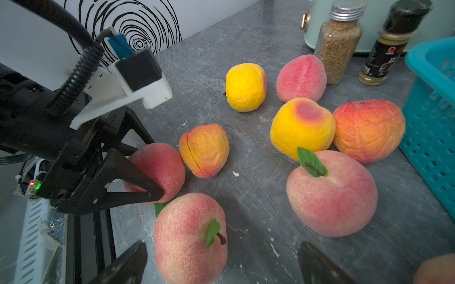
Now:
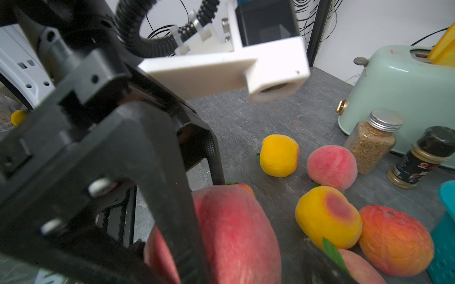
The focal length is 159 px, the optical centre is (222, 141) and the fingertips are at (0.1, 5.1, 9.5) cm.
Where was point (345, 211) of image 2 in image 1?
[316, 113]
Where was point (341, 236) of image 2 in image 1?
[315, 138]
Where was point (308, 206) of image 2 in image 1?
[279, 123]
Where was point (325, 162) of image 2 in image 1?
[292, 76]
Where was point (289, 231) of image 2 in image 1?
[268, 157]
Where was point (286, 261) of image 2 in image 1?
[268, 184]
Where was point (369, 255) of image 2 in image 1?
[346, 151]
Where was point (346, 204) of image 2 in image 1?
[316, 107]
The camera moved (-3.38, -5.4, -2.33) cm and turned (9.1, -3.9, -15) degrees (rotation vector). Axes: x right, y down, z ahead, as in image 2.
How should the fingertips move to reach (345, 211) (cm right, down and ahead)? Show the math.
Same point in image 1: (316, 113)
Lens distortion: small, but non-square pixels can throw off triangulation
Depth: about 20.3 cm
Right of the camera: about 15.7 cm
Down from the camera: about 8.4 cm
From the fingertips = (right, down, depth) - fingertips = (15.7, 8.4, 20.3) - (0.1, 5.1, 9.5) = (15.6, 3.3, 10.8) cm
Would closing now pinch that exact spot? no
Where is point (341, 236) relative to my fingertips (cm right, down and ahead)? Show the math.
Same point in image 1: (315, 138)
Lens distortion: small, but non-square pixels can throw off triangulation
Depth: about 19.5 cm
Right of the camera: about 14.6 cm
Down from the camera: about 10.9 cm
From the fingertips = (right, down, depth) - fingertips = (14.6, 10.9, 19.5) - (0.1, 5.1, 9.5) = (14.5, 5.8, 10.0) cm
Would closing now pinch that exact spot? no
